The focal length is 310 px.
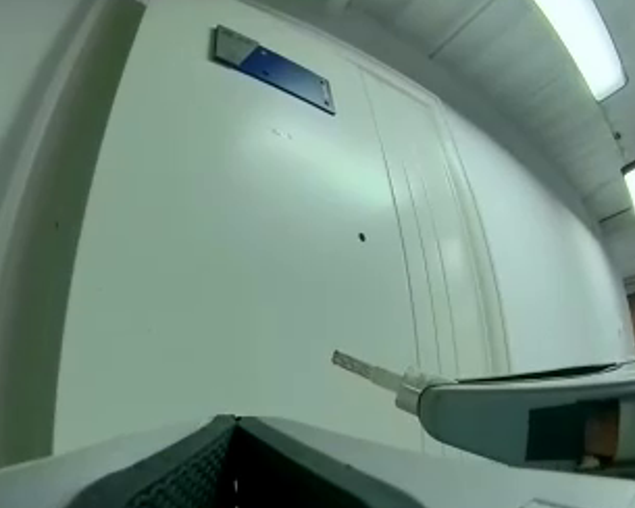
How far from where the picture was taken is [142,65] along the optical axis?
362 mm

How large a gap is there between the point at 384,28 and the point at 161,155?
1.309 metres

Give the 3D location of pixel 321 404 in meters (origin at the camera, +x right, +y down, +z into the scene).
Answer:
(0.011, 0.187, 0.374)

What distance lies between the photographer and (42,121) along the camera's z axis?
30.8 centimetres

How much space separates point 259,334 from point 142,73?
0.387 meters

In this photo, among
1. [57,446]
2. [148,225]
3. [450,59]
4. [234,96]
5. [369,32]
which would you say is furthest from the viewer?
[450,59]

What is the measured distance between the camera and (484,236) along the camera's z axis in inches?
34.53

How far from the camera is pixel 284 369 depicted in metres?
0.355

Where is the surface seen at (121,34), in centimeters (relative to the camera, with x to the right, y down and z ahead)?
(-33.1, -41.9, 43.7)

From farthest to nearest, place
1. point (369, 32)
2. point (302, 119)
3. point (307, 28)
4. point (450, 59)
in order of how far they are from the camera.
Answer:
point (450, 59), point (369, 32), point (307, 28), point (302, 119)

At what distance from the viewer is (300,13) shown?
83.3cm

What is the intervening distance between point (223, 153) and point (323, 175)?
0.180 metres

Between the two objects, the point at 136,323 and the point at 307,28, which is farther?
the point at 307,28

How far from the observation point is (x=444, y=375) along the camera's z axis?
57.2 centimetres

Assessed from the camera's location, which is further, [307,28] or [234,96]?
[307,28]

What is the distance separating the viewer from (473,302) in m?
0.735

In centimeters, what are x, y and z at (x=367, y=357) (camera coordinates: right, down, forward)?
(7.6, 14.7, 45.3)

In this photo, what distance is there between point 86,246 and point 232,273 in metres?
0.163

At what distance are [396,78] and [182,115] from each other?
0.792m

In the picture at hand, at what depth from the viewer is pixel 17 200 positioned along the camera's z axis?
0.263 m

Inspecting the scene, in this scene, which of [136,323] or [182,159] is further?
[182,159]

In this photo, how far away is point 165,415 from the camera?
0.248 m

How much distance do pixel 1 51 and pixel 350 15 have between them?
1142 millimetres
